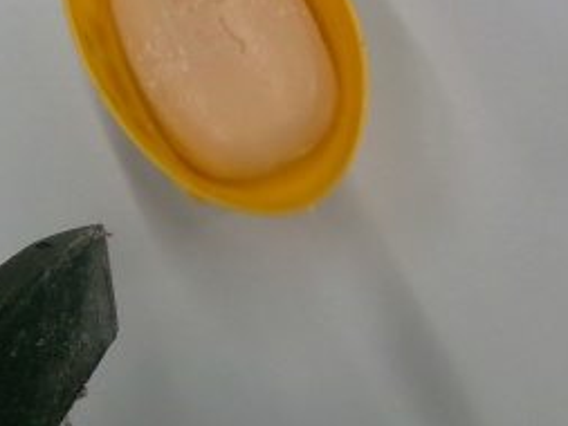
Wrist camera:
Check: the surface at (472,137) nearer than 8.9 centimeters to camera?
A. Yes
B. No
B
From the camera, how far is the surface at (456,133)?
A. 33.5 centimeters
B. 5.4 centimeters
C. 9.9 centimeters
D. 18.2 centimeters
D
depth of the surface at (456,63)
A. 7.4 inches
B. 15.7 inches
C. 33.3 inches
A
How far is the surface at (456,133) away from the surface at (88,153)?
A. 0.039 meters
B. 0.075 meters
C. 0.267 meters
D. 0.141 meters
D
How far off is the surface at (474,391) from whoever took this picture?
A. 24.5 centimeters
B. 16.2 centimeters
B
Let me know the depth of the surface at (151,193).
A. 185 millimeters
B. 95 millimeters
A
